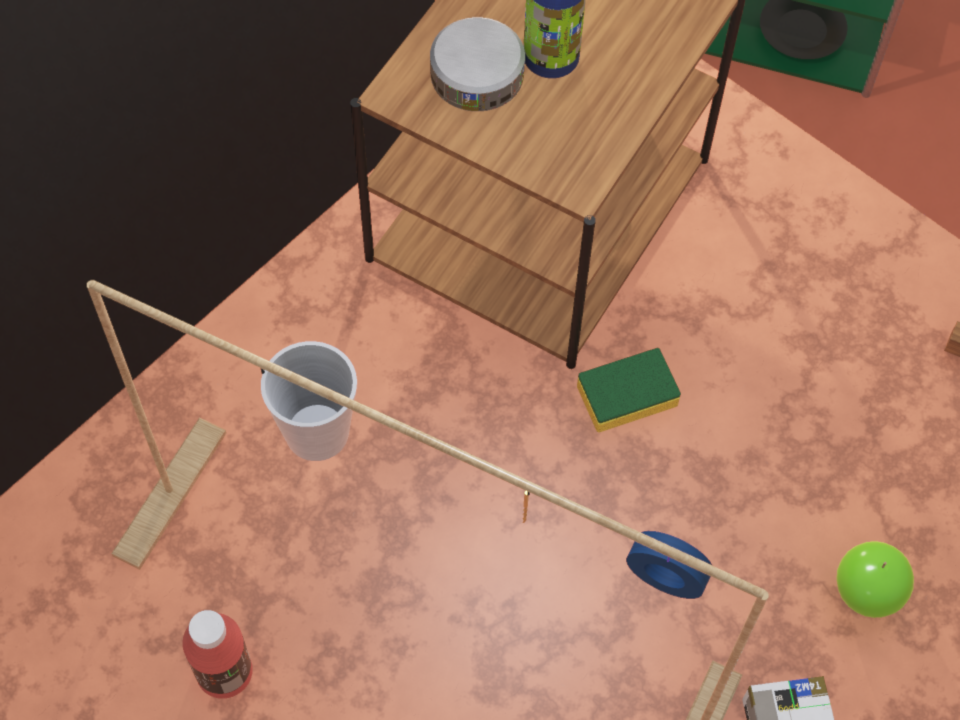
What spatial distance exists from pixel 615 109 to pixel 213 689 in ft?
2.080

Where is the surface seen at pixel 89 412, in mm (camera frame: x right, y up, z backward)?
(-514, -69, -2212)

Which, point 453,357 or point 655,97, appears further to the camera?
point 453,357

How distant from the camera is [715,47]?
2.890 m

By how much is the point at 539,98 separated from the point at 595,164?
3.40 inches

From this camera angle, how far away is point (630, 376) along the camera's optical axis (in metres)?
1.658

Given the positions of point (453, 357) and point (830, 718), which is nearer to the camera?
point (830, 718)

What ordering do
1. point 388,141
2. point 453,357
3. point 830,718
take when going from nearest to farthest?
1. point 830,718
2. point 453,357
3. point 388,141

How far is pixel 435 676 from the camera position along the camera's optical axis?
1.542 m

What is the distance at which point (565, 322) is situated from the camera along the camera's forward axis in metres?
1.707

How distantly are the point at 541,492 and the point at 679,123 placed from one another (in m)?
0.597

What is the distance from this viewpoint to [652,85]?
152.5cm

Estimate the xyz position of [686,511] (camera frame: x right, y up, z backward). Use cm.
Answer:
(19.9, -14.6, -162.1)

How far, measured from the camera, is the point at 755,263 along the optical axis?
175.3 cm

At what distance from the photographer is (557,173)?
147.8 cm

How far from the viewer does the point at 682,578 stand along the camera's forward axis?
1.203 m

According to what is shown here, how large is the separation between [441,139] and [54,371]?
0.791 metres
